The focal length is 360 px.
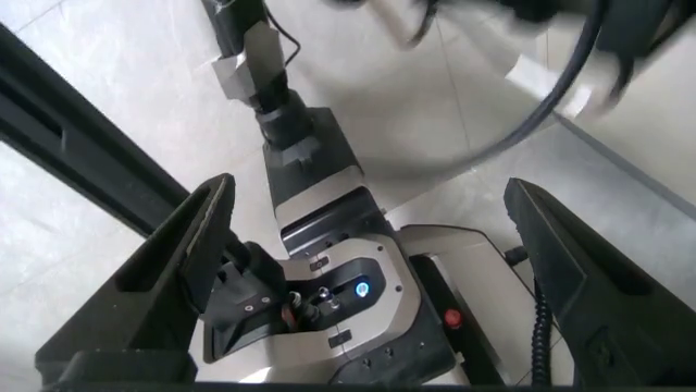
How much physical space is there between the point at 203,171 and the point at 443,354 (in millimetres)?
613

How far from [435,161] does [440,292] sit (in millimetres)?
508

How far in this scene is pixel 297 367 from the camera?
34.9cm

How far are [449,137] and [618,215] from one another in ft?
1.363

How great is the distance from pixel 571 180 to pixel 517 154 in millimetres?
158

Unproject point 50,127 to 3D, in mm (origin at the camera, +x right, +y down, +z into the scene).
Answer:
(-165, -37, 197)

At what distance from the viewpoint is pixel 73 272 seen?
2.741ft

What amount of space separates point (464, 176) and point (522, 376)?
2.080ft

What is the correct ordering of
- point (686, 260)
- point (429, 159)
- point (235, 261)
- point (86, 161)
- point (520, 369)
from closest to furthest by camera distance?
point (86, 161)
point (235, 261)
point (520, 369)
point (686, 260)
point (429, 159)

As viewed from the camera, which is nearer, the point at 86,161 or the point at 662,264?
the point at 86,161

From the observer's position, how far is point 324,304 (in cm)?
40.9

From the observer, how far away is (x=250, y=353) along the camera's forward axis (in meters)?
0.353

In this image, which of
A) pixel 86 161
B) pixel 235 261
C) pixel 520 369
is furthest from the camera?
pixel 520 369

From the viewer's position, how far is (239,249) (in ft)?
1.031

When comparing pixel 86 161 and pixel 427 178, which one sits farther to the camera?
pixel 427 178

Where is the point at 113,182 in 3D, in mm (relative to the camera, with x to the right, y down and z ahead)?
(-146, -8, 221)

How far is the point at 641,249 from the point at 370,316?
648mm

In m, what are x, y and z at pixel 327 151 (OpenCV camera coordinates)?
(-0.029, -0.067, 0.553)

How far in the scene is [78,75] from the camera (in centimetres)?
58.7

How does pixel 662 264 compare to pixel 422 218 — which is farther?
pixel 422 218

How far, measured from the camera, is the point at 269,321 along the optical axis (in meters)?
0.364

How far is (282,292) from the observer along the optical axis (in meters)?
0.354

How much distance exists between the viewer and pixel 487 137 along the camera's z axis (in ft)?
3.220
